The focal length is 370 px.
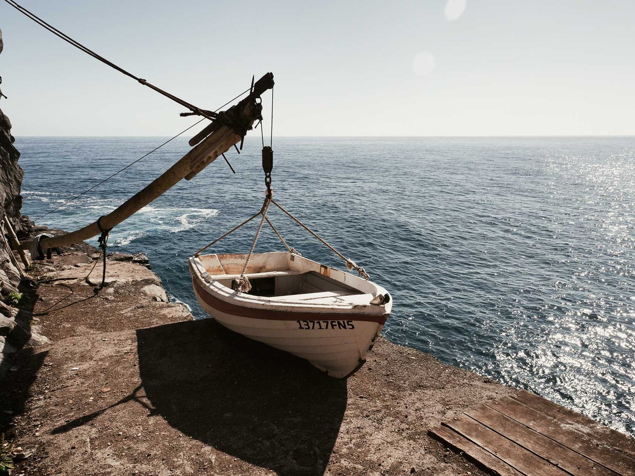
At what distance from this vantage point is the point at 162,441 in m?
7.56

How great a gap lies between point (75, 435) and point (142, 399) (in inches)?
58.1

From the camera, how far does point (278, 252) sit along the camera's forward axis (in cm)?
1448

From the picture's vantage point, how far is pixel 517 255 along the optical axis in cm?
2838

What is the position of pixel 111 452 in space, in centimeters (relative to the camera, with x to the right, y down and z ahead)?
(-396, 411, 722)

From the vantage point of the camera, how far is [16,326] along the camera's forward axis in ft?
35.5

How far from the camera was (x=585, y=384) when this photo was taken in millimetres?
14901

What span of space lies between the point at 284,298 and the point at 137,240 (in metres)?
25.7

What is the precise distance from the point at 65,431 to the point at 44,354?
3.68 metres

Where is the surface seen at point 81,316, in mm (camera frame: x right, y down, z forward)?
(-8230, 2733, 13151)

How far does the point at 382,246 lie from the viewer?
3075 cm

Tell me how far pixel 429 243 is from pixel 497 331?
14095 mm

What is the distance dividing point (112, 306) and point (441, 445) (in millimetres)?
12387

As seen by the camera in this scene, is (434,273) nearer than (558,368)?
No

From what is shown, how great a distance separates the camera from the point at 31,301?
44.2 ft

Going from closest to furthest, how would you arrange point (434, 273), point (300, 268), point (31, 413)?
1. point (31, 413)
2. point (300, 268)
3. point (434, 273)

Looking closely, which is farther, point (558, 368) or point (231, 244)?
point (231, 244)

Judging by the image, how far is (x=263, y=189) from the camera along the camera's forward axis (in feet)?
200

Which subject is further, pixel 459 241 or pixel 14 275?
pixel 459 241

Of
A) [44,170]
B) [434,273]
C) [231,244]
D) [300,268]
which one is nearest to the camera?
[300,268]

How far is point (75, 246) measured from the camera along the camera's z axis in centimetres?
2328

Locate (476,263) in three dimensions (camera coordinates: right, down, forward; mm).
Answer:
(11694, 1876, 26941)

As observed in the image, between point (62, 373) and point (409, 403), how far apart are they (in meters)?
8.88
